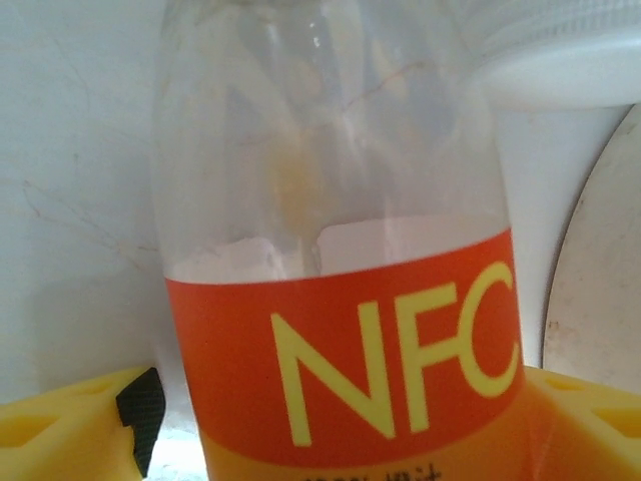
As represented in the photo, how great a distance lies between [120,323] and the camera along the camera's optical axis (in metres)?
0.087

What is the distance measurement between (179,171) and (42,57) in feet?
0.111

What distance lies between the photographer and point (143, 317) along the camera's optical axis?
0.089 m

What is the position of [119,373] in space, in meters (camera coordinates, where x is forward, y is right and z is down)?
(0.086, -0.045, 0.030)

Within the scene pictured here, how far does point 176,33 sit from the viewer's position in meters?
0.084

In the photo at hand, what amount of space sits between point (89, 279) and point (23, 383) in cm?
2.6

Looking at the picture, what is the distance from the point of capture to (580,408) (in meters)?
0.068

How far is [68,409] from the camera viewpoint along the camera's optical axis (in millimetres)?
71

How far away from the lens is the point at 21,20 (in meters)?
0.075

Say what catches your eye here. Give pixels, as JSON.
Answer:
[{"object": "clear orange-labelled bottle", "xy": [341, 332]}]

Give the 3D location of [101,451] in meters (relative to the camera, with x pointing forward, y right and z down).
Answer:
(0.071, -0.040, 0.039)

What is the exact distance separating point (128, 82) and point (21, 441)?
0.228ft

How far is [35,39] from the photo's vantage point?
7.6cm

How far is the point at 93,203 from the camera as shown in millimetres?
83

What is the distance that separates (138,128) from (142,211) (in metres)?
0.018
